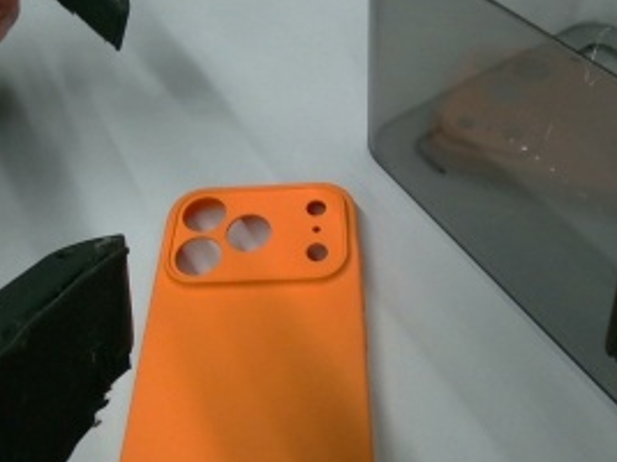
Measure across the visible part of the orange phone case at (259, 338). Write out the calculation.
Real size ≈ 7.3 cm
Endpoints: (146, 338), (363, 338)
Apparent size = 363 − 146 = 217 px
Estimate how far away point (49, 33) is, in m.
0.300
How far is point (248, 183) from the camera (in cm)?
22.1
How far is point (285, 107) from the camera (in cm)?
24.8
